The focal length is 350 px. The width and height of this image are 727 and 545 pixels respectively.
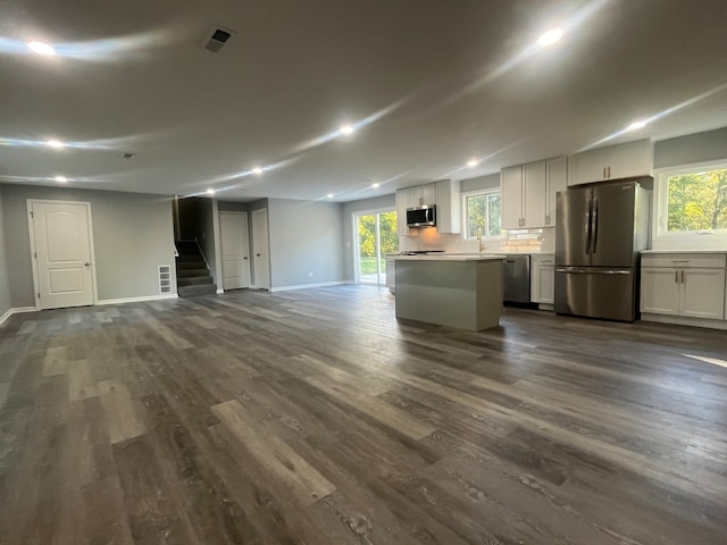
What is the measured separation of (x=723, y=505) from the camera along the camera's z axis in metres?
1.48

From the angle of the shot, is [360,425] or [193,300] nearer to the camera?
[360,425]

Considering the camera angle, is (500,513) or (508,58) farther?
(508,58)

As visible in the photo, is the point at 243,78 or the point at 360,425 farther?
the point at 243,78

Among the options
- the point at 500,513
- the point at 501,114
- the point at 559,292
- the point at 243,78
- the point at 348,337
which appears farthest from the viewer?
the point at 559,292

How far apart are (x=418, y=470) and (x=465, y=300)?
3039 millimetres

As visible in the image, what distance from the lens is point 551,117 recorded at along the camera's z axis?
3.82 m

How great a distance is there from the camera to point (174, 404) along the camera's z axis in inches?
103

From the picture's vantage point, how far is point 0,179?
6164mm

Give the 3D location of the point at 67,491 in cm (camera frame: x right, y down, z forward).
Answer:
(-143, 106, 169)

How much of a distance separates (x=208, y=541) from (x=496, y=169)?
663cm

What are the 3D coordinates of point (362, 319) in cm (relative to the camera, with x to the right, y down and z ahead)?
(-1, 73, 541)

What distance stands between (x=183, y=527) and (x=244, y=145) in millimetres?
4245

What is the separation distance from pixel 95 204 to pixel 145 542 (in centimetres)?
818

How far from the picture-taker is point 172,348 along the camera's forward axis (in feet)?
13.5

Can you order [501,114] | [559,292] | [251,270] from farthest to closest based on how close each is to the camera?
[251,270], [559,292], [501,114]

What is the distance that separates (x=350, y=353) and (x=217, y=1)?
3032mm

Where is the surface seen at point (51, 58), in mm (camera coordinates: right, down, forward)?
(-2122, -1457, 2379)

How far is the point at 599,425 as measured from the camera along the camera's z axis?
215 cm

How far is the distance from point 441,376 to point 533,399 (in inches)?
28.9

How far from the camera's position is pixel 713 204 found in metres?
4.62

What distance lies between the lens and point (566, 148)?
507 centimetres

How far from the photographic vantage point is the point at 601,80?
2951 millimetres
